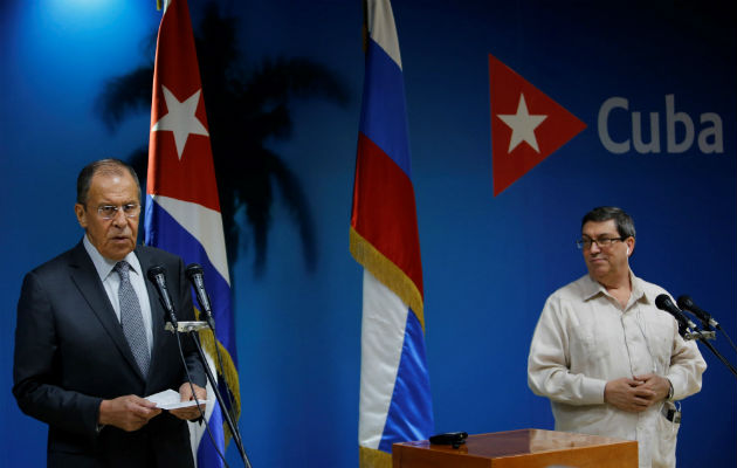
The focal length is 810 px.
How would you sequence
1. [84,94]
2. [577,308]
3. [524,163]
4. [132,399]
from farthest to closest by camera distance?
[524,163], [84,94], [577,308], [132,399]

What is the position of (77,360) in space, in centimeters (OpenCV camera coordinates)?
(-83, 36, 231)

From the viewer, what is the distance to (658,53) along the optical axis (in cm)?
499

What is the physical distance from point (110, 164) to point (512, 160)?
278cm

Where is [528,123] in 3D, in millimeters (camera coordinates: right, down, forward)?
(944, -654, 4766)

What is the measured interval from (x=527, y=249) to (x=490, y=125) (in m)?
0.76

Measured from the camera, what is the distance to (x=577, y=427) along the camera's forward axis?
3.22 meters

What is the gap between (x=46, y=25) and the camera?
156 inches

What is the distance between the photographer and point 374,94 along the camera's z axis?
3.73 m

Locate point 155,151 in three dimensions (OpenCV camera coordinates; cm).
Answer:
(-92, -36, 349)

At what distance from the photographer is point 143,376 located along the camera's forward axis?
236 cm

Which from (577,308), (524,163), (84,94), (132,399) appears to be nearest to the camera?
(132,399)

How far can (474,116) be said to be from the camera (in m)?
4.68

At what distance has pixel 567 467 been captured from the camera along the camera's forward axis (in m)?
2.20

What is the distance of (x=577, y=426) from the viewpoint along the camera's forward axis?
322cm

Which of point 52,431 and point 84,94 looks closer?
point 52,431

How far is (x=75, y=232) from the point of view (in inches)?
155

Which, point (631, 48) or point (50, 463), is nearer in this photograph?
point (50, 463)

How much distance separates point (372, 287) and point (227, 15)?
169cm

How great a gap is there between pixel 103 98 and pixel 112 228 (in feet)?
5.95

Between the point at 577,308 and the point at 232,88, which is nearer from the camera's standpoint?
the point at 577,308

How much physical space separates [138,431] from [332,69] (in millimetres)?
2579

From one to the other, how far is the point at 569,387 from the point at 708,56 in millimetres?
2903
